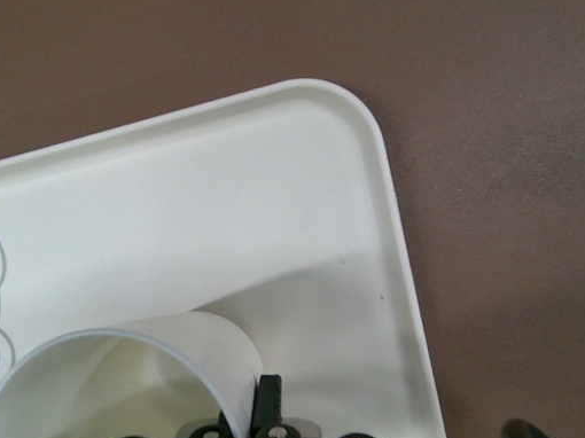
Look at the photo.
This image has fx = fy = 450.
camera range to the cup seen at <121, 401> - 18 centimetres
estimated 3D distance, the surface at <78, 320> to the tray seen at <258, 189> - 10 centimetres
estimated depth of the surface at <83, 266> - 20 centimetres
